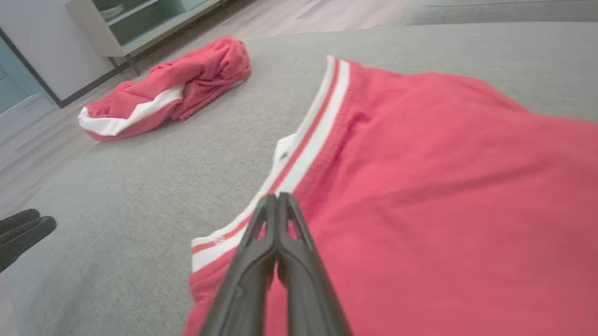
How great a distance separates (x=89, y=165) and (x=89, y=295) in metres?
0.190

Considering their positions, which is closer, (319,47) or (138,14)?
(319,47)

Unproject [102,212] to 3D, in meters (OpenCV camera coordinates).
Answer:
(-0.172, 0.039, 0.242)

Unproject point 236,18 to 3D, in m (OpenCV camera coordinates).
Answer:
(-0.467, -1.125, 2.211)

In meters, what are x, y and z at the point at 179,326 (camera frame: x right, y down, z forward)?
(-0.064, 0.085, 0.148)

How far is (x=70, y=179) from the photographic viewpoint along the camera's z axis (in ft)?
1.039

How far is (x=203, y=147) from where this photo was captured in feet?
0.846

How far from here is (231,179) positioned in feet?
0.702

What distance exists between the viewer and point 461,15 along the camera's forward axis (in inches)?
17.86

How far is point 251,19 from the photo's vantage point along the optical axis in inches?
81.54

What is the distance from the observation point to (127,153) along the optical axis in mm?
304

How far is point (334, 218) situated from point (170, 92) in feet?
0.782

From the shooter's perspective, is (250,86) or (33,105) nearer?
(250,86)

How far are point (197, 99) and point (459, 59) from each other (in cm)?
24.7

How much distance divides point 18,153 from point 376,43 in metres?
2.022

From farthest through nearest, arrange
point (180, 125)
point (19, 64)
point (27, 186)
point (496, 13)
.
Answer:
point (19, 64)
point (27, 186)
point (496, 13)
point (180, 125)

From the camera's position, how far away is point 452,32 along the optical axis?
11.67 inches

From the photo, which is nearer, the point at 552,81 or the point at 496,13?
the point at 552,81

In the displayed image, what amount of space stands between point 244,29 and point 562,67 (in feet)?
6.544

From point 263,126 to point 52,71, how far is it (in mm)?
2239

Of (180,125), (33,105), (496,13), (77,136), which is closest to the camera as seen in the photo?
(180,125)

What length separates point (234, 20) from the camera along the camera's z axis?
7.181 feet

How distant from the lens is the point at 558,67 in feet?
0.673
